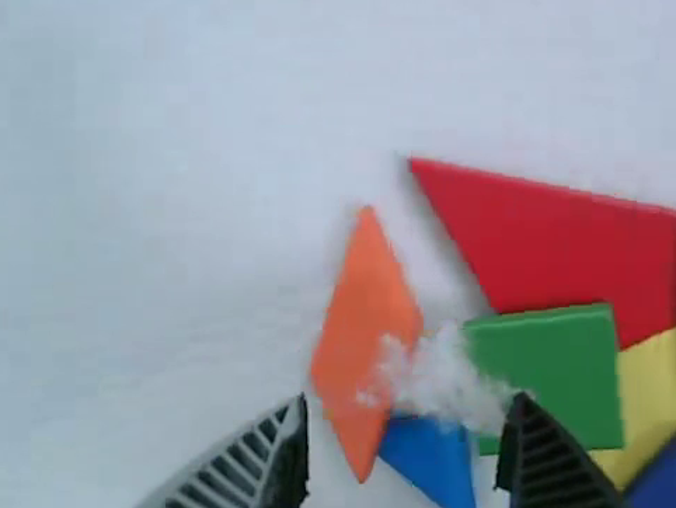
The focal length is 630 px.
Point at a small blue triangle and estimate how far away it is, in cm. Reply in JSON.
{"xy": [436, 465], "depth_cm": 18.1}
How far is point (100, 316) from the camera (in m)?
0.211
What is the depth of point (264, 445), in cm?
11.2
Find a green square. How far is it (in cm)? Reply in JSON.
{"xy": [556, 371], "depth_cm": 15.5}
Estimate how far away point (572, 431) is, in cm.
15.8
